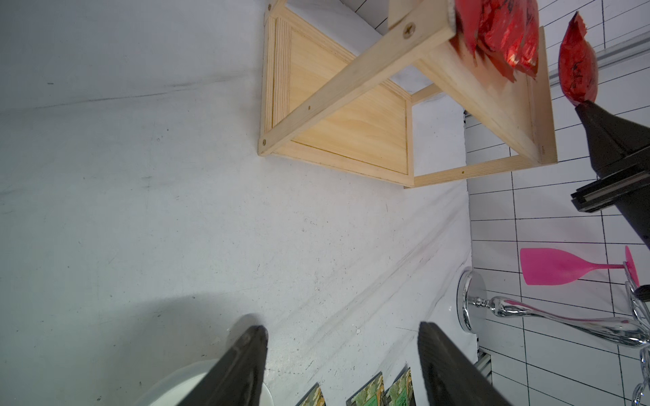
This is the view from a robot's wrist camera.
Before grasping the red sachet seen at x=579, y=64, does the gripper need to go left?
No
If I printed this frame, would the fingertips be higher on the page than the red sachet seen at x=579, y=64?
No.
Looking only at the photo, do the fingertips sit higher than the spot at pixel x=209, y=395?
Yes.
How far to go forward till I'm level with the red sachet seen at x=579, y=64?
19.4 cm in the pointing direction.
